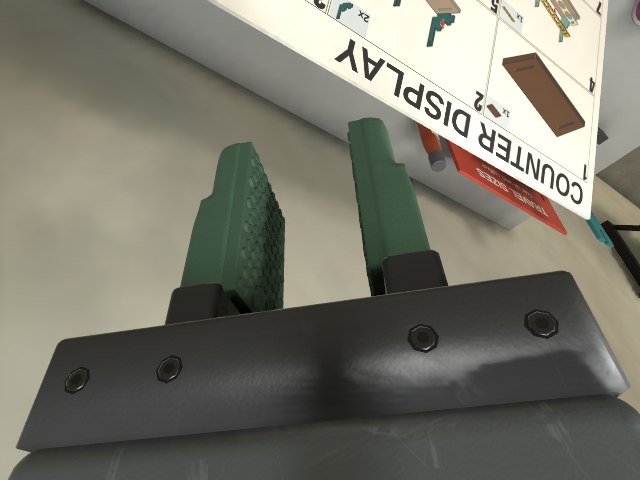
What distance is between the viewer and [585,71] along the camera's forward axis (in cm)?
35.7

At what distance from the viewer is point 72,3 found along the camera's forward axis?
1.392 feet

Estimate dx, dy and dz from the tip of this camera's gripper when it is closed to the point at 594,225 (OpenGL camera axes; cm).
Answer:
(37.4, -0.1, -39.9)

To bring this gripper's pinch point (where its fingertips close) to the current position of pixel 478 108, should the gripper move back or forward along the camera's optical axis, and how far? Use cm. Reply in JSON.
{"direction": "forward", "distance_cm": 15.4}

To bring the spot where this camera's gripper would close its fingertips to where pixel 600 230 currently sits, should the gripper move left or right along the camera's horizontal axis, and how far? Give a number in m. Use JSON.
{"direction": "right", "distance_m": 0.387}

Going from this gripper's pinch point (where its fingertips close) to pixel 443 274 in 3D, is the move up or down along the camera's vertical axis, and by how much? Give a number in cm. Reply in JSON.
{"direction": "down", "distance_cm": 2.7}

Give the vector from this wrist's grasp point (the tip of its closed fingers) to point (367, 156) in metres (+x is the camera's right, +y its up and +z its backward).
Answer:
(0.015, 0.001, 0.029)

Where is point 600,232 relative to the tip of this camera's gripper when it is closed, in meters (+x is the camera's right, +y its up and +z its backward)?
(0.379, -0.011, -0.396)

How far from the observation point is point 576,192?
0.332 metres

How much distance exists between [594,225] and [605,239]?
0.074ft

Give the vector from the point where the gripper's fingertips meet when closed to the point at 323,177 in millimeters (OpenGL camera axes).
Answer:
(7, 61, -380)

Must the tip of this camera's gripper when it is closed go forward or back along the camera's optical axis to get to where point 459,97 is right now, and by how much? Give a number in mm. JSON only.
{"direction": "forward", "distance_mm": 146}

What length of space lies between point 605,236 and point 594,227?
0.074 feet

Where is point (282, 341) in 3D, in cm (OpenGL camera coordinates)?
(-0.6, -1.7, -6.6)

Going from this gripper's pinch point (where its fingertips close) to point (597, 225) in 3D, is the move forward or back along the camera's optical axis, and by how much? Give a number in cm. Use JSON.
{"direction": "forward", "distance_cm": 40.9}

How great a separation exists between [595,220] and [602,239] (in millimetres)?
44

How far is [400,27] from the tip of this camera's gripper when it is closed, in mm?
181

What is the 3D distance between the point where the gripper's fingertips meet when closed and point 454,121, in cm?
18.1

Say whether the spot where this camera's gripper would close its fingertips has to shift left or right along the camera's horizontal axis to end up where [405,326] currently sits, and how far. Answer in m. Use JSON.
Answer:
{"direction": "right", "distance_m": 0.016}

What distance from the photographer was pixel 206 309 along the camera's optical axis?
0.263 feet
